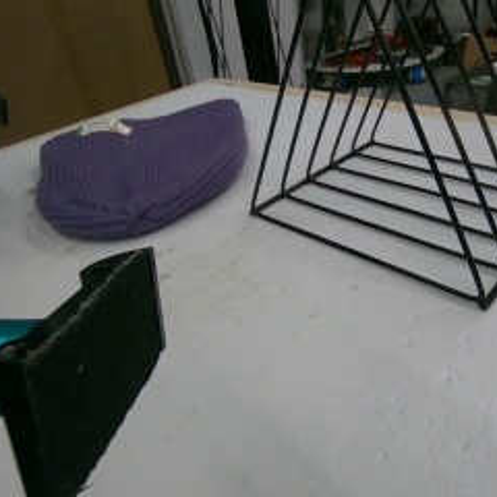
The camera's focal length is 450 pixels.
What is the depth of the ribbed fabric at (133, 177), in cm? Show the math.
True size ≈ 18.2 cm
Opposite edges: (35, 199), (246, 153)
Size in pixels = √((246 - 35)² + (199 - 153)²) = 216 px
Depth = focal length × true size / size in pixels = 450 × 18.2 / 216 = 37.9 cm
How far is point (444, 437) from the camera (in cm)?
18.3
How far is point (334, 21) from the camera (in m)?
3.078
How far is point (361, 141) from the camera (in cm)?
45.4
